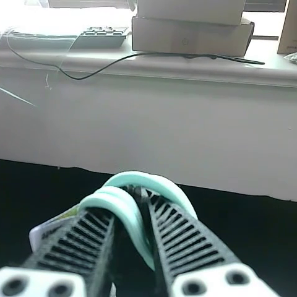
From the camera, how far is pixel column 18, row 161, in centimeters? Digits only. 69.6
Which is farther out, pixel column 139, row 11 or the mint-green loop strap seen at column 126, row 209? pixel column 139, row 11
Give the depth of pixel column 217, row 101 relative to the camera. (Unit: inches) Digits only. 18.1
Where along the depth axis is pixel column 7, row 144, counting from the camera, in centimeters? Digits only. 66.8
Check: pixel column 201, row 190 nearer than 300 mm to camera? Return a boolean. False
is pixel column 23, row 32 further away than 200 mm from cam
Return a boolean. True
